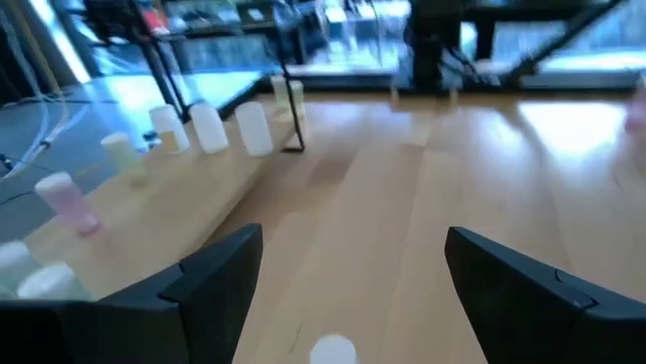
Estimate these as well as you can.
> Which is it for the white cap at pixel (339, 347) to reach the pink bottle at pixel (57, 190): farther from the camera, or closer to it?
farther
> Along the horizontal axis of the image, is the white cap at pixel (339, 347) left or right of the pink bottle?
right
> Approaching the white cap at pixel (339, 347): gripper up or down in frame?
down
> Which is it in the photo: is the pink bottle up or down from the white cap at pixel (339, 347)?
up
